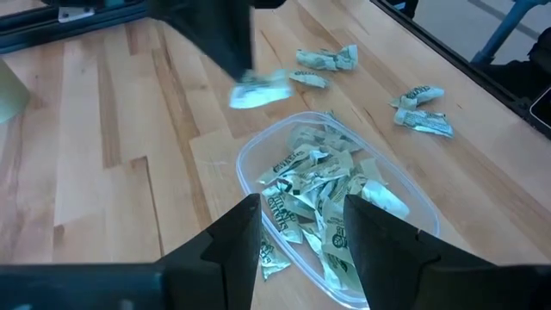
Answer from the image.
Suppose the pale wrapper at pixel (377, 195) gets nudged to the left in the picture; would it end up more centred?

yes

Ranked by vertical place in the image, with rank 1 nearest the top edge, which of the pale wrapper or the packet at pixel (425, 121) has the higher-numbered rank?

the pale wrapper

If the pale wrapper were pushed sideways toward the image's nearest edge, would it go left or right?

right

